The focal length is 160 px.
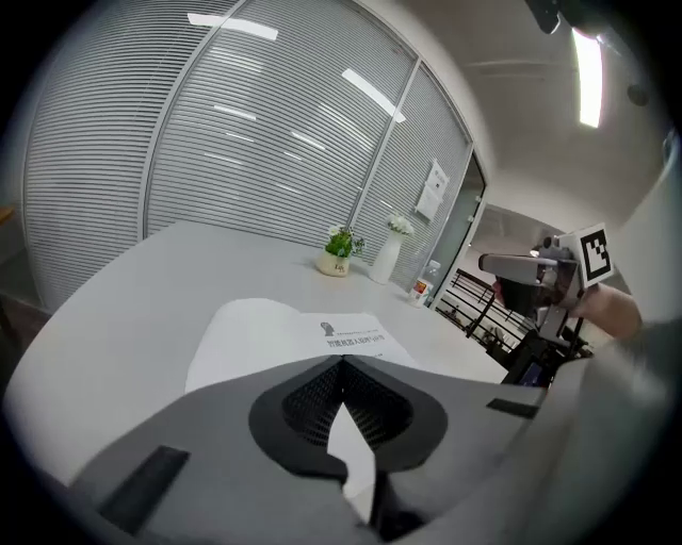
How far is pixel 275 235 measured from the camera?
0.823 meters

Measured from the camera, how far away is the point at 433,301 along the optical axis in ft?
7.965

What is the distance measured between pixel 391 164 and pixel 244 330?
48.34 inches

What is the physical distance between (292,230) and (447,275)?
2.405 meters

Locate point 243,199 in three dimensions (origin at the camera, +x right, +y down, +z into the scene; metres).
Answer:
(-0.481, -0.358, 0.662)

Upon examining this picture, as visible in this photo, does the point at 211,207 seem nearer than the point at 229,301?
No

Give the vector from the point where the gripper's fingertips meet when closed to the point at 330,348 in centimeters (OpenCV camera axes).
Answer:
(-2.8, 6.7, 13.3)

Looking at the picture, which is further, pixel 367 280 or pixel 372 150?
pixel 372 150

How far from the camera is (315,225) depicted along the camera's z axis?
3.011 ft

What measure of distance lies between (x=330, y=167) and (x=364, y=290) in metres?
0.704

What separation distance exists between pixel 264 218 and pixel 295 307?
633 millimetres

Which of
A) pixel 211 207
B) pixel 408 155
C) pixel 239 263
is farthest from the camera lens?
pixel 408 155

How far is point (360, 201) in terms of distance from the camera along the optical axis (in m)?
0.956

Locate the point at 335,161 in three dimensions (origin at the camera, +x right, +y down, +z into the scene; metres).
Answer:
(-0.046, -0.630, 0.791)

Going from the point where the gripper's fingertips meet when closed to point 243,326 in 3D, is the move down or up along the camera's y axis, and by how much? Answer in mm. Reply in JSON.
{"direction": "down", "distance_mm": 31}

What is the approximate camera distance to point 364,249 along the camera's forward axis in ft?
3.914

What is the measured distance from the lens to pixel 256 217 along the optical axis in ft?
2.401

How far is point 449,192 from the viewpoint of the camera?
4.592 ft

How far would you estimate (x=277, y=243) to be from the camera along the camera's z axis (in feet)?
2.438

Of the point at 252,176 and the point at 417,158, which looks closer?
the point at 252,176

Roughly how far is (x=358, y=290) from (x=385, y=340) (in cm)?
26.1

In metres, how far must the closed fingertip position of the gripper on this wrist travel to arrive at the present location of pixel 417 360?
0.265

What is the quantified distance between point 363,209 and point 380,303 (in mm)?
742

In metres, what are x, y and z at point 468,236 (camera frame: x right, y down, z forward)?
(1.925, -0.568, 2.082)

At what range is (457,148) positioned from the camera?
118.7cm

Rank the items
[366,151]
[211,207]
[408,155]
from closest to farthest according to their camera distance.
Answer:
[211,207]
[366,151]
[408,155]

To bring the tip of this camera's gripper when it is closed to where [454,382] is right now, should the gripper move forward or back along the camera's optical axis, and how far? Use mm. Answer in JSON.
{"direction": "back", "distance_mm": 52}
